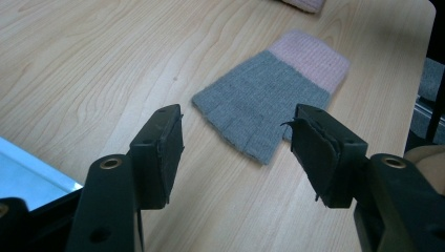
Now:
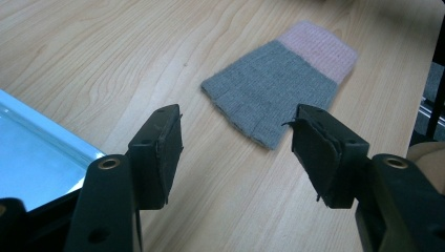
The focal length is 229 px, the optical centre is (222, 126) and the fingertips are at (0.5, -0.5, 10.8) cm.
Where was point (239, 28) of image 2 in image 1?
[230, 39]
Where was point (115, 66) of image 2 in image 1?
[104, 83]
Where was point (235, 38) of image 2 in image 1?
[225, 49]
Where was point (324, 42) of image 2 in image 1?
[316, 51]
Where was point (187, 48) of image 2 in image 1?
[177, 61]
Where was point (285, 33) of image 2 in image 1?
[276, 42]
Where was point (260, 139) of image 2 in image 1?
[253, 153]
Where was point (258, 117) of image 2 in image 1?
[250, 131]
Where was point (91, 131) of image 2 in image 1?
[80, 152]
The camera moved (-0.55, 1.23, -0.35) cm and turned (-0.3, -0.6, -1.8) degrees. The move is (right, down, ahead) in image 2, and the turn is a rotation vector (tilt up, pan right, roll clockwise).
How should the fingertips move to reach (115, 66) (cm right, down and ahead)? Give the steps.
Same point in image 1: (104, 83)
Lens distortion: small
Corrected for the turn = (104, 83) rotated by (0.3, 0.6, 1.8) degrees = (108, 78)
Shift in y = 78 - 66 = 12 px
Pixels from centre = 78 - 126 = -48 px
Depth = (focal length * move down - pixels from centre * move ahead) / shift = (229 * 1.23 - (-48) * (-0.35)) / 12 = (281.67 - 16.8) / 12 = 264.87 / 12 = 22.1 cm
Right of the camera = (x - centre x) * depth / focal length = (115 - 222) * 22.1 / 229 = -10.3 cm
Down from the camera = (y - centre y) * depth / focal length = (66 - 126) * 22.1 / 229 = -5.8 cm
From the fingertips = (right, down, depth) - fingertips = (-10.3, -5.8, 22.1) - (0.5, -0.5, 10.8) = (-10.8, -5.3, 11.3) cm
Would the fingertips close on that exact spot? no
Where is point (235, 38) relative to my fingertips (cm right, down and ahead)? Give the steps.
Same point in image 1: (225, 49)
Lens distortion: small
Corrected for the turn = (225, 49) rotated by (0.3, 0.6, 1.8) degrees = (230, 48)
Shift in y = 48 - 38 = 10 px
Pixels from centre = 48 - 126 = -78 px
Depth = (focal length * move down - pixels from centre * move ahead) / shift = (229 * 1.23 - (-78) * (-0.35)) / 10 = (281.67 - 27.3) / 10 = 254.37 / 10 = 25.4 cm
Right of the camera = (x - centre x) * depth / focal length = (235 - 222) * 25.4 / 229 = 1.4 cm
Down from the camera = (y - centre y) * depth / focal length = (38 - 126) * 25.4 / 229 = -9.8 cm
From the fingertips = (right, down, depth) - fingertips = (1.4, -9.8, 25.4) - (0.5, -0.5, 10.8) = (0.9, -9.3, 14.6) cm
Would the fingertips close on that exact spot? no
